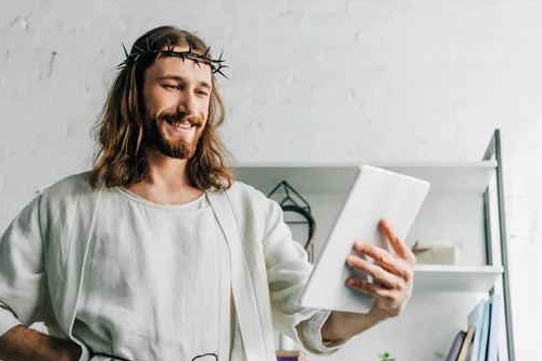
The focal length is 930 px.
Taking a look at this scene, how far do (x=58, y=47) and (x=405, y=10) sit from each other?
48.8 inches

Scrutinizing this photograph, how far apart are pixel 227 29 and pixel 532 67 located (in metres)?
1.06

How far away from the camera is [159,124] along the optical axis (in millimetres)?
1905

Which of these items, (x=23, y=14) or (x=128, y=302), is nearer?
(x=128, y=302)

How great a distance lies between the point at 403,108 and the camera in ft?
10.4

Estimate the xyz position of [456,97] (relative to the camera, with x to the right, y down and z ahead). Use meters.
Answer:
(0.63, -0.28, 3.17)

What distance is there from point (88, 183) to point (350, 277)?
61 cm

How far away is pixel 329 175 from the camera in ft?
9.46

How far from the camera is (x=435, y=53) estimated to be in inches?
127

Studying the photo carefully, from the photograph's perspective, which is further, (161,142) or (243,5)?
(243,5)

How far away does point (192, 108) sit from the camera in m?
1.90

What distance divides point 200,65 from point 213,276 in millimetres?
454

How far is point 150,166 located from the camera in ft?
6.38

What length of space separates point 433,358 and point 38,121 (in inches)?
61.8

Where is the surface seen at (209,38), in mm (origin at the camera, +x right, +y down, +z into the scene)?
(-218, -498, 3258)

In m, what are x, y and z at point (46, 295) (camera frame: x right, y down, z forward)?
(-0.45, 0.23, 1.86)

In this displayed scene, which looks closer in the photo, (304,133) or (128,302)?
(128,302)

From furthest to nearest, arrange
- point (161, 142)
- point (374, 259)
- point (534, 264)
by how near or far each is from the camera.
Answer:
1. point (534, 264)
2. point (161, 142)
3. point (374, 259)

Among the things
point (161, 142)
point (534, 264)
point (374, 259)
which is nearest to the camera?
point (374, 259)

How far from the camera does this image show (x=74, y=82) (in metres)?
3.27

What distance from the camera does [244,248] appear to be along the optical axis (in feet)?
6.21

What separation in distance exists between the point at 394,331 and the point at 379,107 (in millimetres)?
754

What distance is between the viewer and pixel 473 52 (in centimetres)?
321
